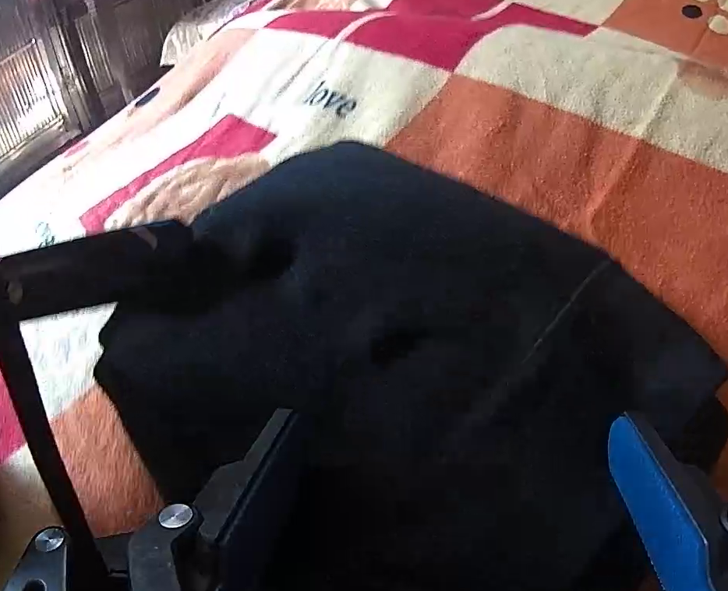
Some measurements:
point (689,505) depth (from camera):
0.063 metres
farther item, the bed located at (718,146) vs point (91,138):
point (91,138)
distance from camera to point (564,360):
0.113 metres
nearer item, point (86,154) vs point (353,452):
point (353,452)
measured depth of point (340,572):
0.100 metres
